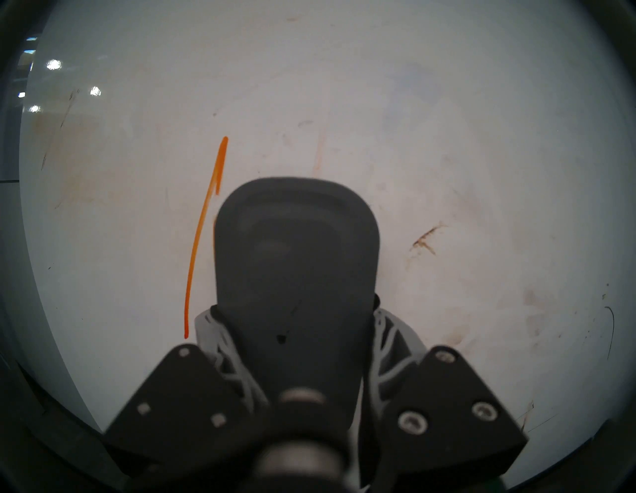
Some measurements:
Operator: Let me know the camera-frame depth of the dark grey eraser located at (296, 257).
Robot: Looks like 0.086 m.
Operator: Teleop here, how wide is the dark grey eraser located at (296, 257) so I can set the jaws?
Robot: 0.063 m, roughly.
